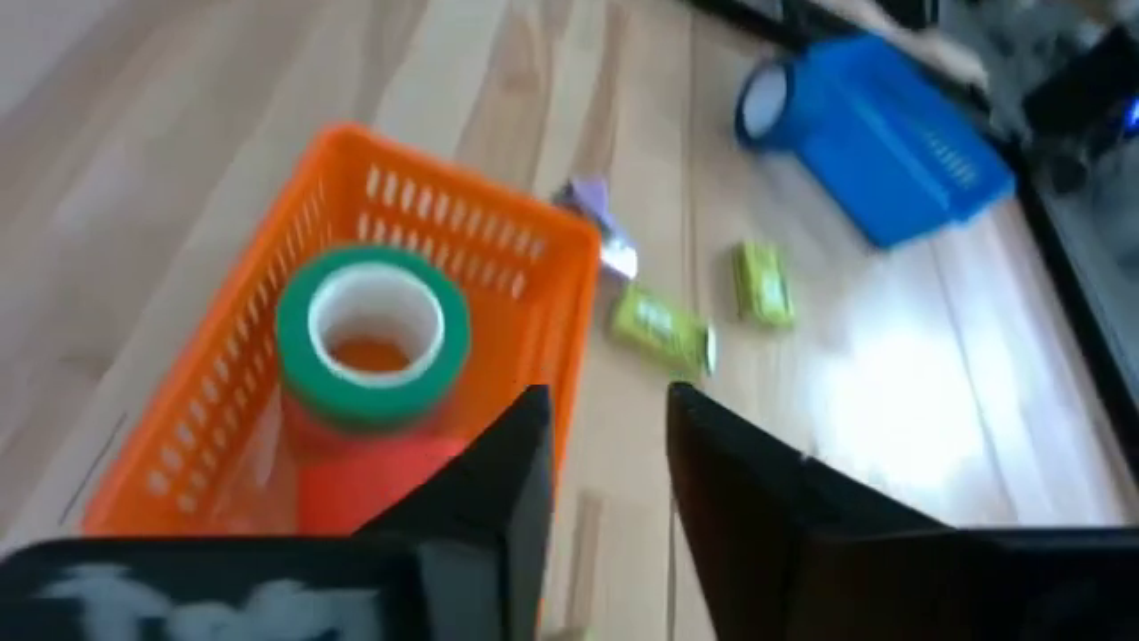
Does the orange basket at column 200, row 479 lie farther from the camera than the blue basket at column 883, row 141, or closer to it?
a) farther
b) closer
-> b
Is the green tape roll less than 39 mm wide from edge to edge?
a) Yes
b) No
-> b
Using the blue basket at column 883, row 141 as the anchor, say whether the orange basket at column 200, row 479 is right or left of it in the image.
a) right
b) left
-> b
